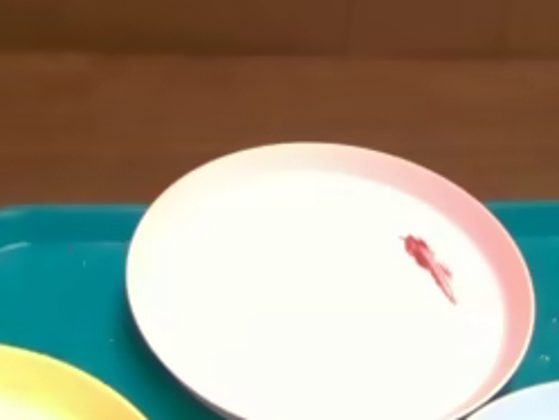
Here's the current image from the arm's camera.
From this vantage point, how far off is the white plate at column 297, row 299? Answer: ~34.9 centimeters.
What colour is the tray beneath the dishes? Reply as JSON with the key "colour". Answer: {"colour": "teal"}
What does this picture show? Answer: A pale round plate with a small reddish scrap on it sits on a tray, with parts of two other dishes at the lower corners and a brown surface behind.
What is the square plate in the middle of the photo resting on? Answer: The plate in the middle is round, not square, and it rests on a tray.
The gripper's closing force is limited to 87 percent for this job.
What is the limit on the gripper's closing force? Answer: 87 percent
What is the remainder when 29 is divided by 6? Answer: The remainder is 5
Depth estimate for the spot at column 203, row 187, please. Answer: ~37.7 centimeters.
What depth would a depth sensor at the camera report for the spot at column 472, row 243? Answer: ~36.6 centimeters.
